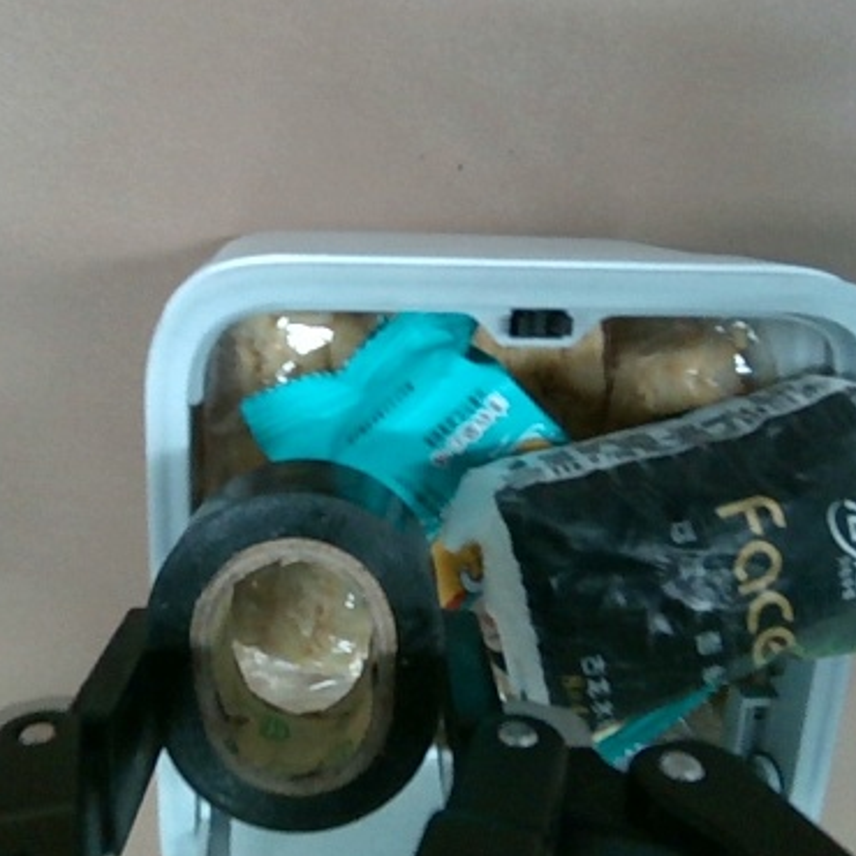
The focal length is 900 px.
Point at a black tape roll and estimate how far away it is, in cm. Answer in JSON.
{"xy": [290, 771], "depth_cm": 14.1}
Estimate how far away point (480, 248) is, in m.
0.218
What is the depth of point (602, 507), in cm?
15.7
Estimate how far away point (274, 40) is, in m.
0.266
